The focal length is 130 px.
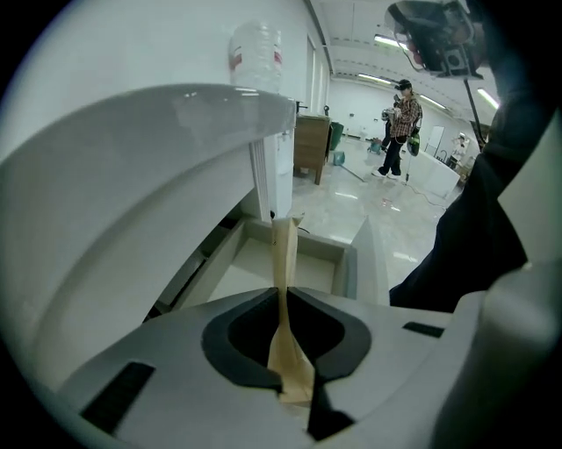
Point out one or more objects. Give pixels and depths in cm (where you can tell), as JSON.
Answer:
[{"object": "open white drawer", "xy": [262, 268], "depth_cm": 25.4}, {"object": "flat tan tube", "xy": [284, 263]}, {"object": "person", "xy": [397, 131]}]

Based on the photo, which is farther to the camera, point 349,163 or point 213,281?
point 349,163

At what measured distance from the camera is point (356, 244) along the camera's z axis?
21.7cm

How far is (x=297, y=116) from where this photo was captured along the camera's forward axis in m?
1.10

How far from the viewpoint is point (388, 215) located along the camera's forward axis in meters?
1.23

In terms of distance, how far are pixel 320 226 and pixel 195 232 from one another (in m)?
1.05

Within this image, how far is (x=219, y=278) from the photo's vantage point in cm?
22.4

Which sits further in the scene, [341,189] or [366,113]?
[366,113]

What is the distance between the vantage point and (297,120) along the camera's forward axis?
1.13m

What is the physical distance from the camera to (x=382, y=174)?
1.96 metres

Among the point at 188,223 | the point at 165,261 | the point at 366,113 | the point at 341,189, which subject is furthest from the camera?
the point at 366,113

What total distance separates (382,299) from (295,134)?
1.53 meters

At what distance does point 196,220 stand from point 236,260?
0.16 m

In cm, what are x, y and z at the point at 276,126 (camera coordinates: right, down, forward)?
(-0.7, -13.3, 15.6)

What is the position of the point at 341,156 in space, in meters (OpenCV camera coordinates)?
(1.087, -1.240, 2.136)

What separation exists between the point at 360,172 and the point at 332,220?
59.02 inches

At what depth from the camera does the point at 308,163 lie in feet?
4.65

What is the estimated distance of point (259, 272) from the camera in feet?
0.81
